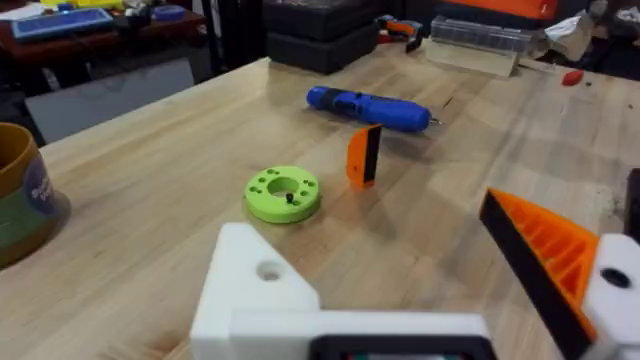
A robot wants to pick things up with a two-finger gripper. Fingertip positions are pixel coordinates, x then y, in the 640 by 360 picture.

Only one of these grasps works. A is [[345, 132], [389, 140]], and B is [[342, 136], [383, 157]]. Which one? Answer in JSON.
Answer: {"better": "B", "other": "misses"}

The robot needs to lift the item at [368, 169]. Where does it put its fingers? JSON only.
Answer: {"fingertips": [[336, 149], [397, 146]]}

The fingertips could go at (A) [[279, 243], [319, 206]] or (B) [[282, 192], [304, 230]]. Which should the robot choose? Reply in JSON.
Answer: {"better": "B", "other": "finger_hits_object"}

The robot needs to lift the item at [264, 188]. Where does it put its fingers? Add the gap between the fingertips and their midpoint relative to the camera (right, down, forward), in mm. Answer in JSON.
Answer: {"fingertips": [[243, 192], [305, 220]], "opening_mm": 90, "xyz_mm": [-51, 26, 422]}

